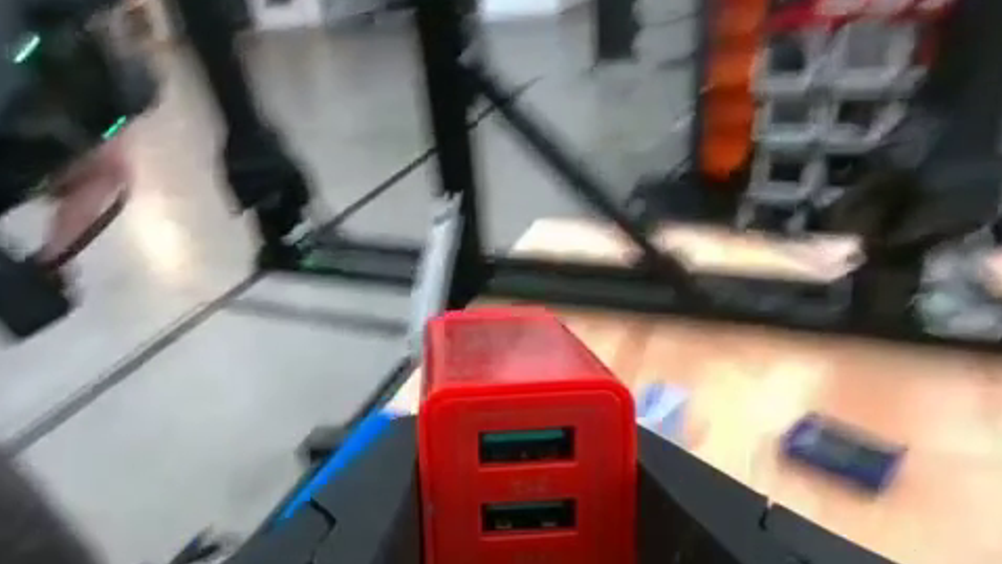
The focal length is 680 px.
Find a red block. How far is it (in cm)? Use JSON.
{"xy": [525, 428], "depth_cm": 8.3}
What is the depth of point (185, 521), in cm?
170.4
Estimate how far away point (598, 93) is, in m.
4.196
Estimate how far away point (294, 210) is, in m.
0.763
